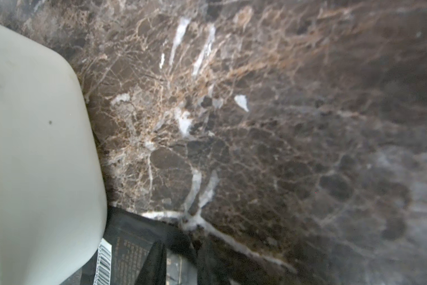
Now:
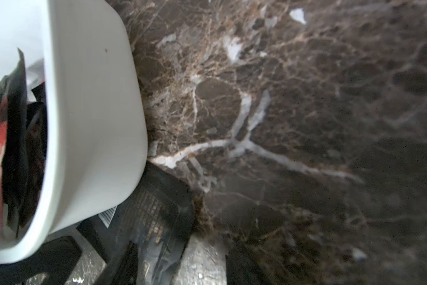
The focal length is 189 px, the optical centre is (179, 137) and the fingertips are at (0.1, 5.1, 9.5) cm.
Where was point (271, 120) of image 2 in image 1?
[219, 200]
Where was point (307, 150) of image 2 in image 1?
[250, 234]
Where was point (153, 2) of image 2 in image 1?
[105, 54]
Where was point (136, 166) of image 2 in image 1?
[95, 229]
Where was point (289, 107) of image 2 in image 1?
[234, 191]
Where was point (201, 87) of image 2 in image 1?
[155, 155]
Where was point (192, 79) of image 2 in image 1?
[147, 146]
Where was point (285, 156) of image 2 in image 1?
[231, 237]
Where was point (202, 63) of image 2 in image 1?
[156, 131]
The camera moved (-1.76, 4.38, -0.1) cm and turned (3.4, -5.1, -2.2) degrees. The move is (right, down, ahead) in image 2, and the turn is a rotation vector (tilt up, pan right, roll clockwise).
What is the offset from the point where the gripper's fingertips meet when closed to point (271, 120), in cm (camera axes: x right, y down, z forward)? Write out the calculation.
Same point in image 1: (219, 200)
Lens distortion: small
With the camera's turn undone = (219, 200) rotated by (-3.4, 5.1, 2.2) degrees = (235, 216)
Disparity in y = 216 - 120 = 96 px
Pixels from centre = 216 - 137 = 79 px
Depth = (focal length · move down - pixels from centre · move ahead) / disparity = (189 · 4.38 - 79 · (-0.1)) / 96 = (827.82 - (-7.9)) / 96 = 835.72 / 96 = 8.7 cm
Right of the camera = (x - centre x) · depth / focal length = (271 - 179) · 8.7 / 189 = 4.2 cm
Down from the camera = (y - centre y) · depth / focal length = (120 - 137) · 8.7 / 189 = -0.8 cm
Offset = (right, down, depth) - fingertips = (4.2, -0.8, 8.7) - (0.1, 5.1, 9.5) = (4.1, -5.9, -0.8) cm
Would the fingertips close on that exact spot? no
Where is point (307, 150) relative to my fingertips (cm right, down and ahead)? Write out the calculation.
Same point in image 1: (250, 234)
Lens distortion: small
With the camera's turn undone = (250, 234) rotated by (-3.4, 5.1, 2.2) degrees = (268, 256)
Disparity in y = 256 - 150 = 106 px
Pixels from centre = 256 - 137 = 119 px
Depth = (focal length · move down - pixels from centre · move ahead) / disparity = (189 · 4.38 - 119 · (-0.1)) / 106 = (827.82 - (-11.9)) / 106 = 839.72 / 106 = 7.9 cm
Right of the camera = (x - centre x) · depth / focal length = (307 - 179) · 7.9 / 189 = 5.4 cm
Down from the camera = (y - centre y) · depth / focal length = (150 - 137) · 7.9 / 189 = 0.5 cm
Offset = (right, down, depth) - fingertips = (5.4, 0.5, 7.9) - (0.1, 5.1, 9.5) = (5.3, -4.6, -1.6) cm
Would the fingertips close on that exact spot? no
